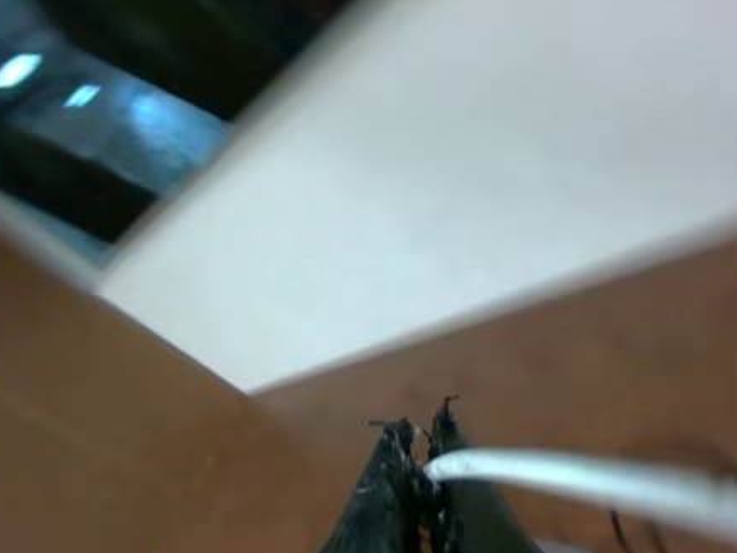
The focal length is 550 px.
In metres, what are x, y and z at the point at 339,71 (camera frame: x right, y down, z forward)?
(-0.029, -0.216, 0.576)

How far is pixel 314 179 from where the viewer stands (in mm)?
686

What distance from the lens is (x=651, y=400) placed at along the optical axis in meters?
0.487

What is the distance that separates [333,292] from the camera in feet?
2.690

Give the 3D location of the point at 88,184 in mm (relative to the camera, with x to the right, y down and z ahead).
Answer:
(-477, -158, 963)

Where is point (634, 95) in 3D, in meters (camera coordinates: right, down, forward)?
(0.244, -0.166, 0.483)

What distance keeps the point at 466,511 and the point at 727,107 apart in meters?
0.528

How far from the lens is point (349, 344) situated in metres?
0.893

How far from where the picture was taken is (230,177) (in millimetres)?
736

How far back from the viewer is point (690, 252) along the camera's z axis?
56.6cm

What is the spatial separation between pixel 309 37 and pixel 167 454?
77.0 centimetres

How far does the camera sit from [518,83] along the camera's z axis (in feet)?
1.686

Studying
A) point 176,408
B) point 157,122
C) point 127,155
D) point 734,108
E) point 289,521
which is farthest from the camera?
point 176,408

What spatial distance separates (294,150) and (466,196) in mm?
215

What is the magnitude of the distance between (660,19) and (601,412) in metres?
0.356

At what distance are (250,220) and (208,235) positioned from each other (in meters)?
0.094

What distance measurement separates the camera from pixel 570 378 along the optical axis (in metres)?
0.574

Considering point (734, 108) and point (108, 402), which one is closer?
point (734, 108)

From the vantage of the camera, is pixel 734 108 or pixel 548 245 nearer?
pixel 734 108

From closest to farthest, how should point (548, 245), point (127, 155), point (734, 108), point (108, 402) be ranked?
point (734, 108), point (548, 245), point (127, 155), point (108, 402)

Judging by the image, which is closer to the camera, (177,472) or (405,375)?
(405,375)

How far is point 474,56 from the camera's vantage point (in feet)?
1.679

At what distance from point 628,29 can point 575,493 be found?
409 millimetres
